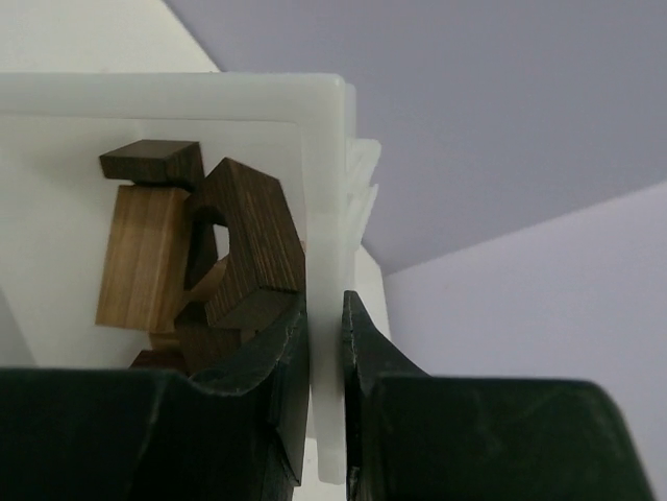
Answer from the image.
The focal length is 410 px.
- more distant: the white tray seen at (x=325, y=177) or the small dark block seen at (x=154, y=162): The small dark block
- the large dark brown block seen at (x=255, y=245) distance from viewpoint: 14.9 centimetres
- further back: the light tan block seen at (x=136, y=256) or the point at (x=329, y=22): The point at (x=329, y=22)
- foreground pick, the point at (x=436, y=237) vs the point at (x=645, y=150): The point at (x=645, y=150)
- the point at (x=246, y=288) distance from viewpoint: 14.7 centimetres
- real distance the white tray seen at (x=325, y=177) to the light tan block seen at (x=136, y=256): 9.9 centimetres
